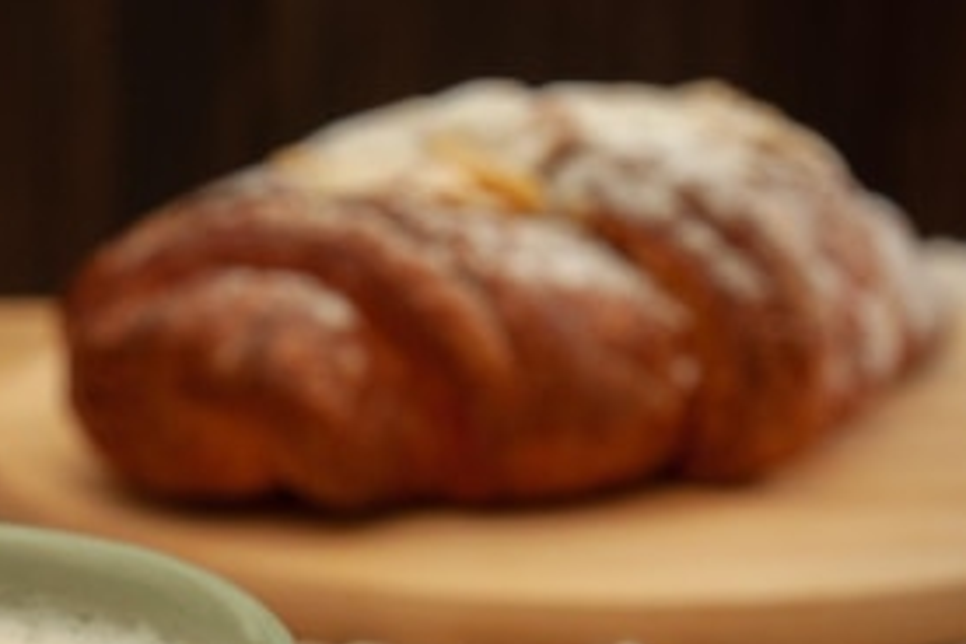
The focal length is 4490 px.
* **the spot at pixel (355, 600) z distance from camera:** 0.714 m.
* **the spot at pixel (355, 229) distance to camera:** 0.770 m.
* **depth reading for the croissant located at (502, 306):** 0.764 m.
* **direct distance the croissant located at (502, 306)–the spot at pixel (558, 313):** 0.010 m.
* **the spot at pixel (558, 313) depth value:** 0.766 m.
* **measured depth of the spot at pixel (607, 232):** 0.793 m.
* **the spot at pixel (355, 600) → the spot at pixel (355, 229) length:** 0.086 m.
